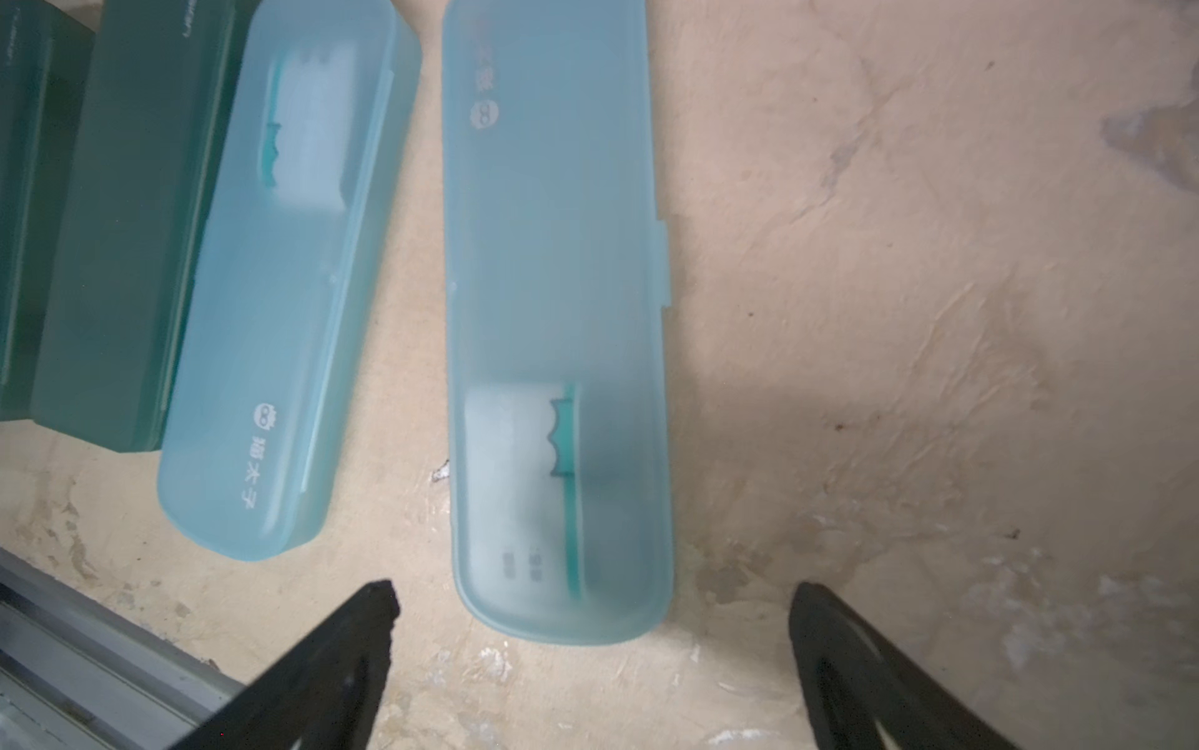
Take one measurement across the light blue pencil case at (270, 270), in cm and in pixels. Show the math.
Real size ~ 7.7 cm
Opposite edges: (199, 255), (373, 292)
Size in the image = sqrt((373 - 199)**2 + (292 - 255)**2) = 178 px
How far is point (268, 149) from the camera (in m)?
0.17
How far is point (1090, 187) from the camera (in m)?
0.12
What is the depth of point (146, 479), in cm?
20.2
